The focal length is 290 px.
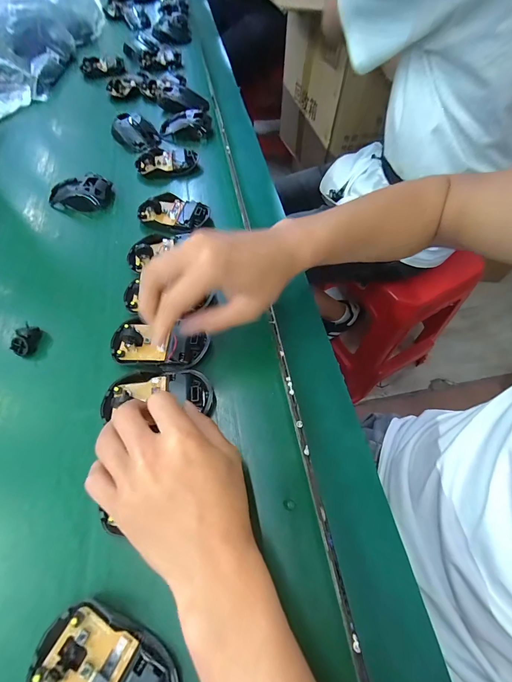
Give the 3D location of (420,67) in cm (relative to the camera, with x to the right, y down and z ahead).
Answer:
(25.1, -41.8, 45.0)

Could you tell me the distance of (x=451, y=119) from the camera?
0.45 metres

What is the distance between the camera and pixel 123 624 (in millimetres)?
197

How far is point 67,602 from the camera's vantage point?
7.91 inches

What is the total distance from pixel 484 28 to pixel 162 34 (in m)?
0.72

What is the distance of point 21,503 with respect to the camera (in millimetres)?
241

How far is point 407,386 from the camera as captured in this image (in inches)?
42.86

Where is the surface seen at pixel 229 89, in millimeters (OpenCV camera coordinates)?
(-53, -497, 581)

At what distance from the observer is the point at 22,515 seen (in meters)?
0.24

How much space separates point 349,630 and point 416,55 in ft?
2.27

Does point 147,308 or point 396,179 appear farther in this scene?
point 396,179

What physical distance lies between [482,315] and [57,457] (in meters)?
1.51

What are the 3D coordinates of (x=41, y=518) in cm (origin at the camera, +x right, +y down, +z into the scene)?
(-17.1, 14.1, 23.5)

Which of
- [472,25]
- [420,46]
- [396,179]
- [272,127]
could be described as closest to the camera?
[472,25]

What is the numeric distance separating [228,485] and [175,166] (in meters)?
0.45

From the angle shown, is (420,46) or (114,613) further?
(420,46)

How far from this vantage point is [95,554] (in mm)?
218

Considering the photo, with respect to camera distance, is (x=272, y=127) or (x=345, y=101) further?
(x=272, y=127)

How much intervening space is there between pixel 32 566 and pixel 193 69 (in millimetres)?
859

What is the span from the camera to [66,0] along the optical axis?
677 millimetres

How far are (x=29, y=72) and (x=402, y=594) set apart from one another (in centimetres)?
98.9

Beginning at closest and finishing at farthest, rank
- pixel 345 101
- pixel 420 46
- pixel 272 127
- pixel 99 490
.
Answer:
pixel 99 490, pixel 420 46, pixel 345 101, pixel 272 127

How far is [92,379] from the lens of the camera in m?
0.30
